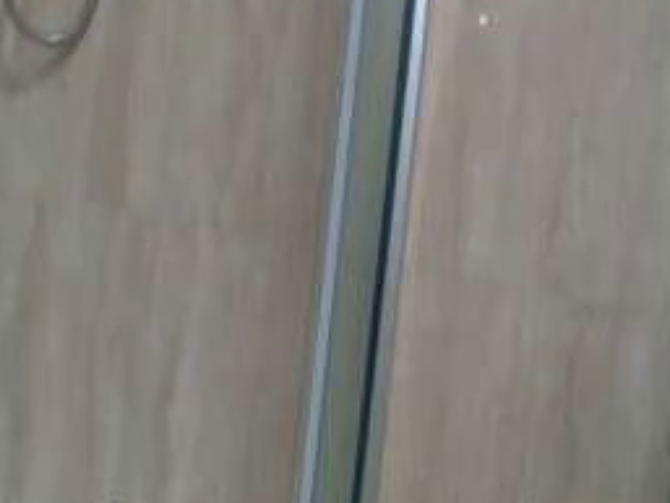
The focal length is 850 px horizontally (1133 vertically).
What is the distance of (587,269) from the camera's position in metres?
1.080

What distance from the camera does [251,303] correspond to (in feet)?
3.556

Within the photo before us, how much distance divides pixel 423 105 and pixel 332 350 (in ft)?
0.841

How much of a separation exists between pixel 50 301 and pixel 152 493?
0.228 metres

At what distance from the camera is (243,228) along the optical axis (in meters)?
1.085

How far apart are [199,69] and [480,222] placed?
38.6 centimetres

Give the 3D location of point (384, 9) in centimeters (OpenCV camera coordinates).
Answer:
(5.5, -20.7, 96.8)

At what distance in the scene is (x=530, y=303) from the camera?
108.0 centimetres

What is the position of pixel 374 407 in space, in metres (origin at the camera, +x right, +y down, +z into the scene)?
(0.046, 0.142, 1.051)

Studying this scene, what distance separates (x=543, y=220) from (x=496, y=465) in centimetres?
23.6

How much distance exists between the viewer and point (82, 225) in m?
1.084

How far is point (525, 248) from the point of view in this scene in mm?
1081

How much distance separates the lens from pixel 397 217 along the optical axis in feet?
3.363

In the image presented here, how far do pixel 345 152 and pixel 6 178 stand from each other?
441 mm

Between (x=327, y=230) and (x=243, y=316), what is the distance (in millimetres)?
134

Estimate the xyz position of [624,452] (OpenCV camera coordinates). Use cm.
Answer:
(35.4, 18.4, 107.4)

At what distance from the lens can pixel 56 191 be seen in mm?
1085

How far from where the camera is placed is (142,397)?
3.549ft
